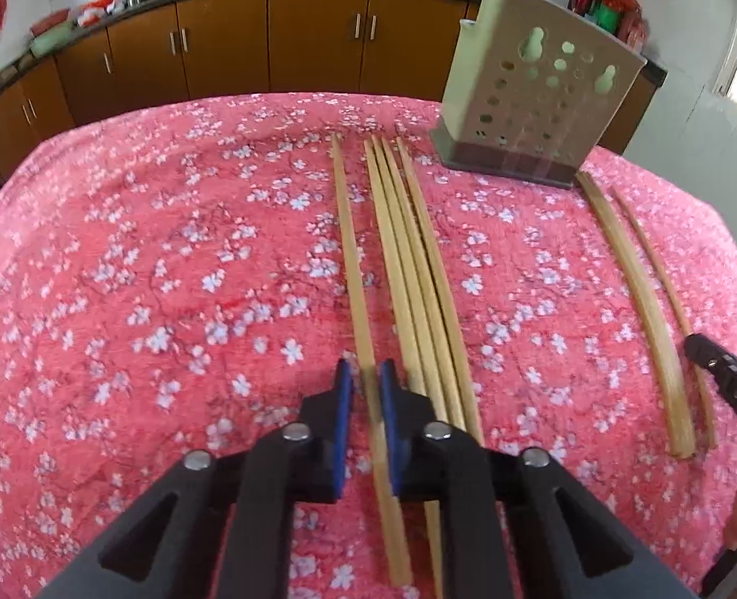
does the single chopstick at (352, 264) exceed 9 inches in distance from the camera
no

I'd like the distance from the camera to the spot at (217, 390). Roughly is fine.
5 inches

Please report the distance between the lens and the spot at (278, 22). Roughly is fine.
33 inches

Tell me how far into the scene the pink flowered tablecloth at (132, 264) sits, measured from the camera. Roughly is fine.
6 inches

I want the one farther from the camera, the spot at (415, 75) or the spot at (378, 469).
the spot at (415, 75)

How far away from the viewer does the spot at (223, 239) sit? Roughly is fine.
6 inches

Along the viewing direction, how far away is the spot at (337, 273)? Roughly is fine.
6 inches

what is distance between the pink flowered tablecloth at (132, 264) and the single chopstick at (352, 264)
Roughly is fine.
5 inches

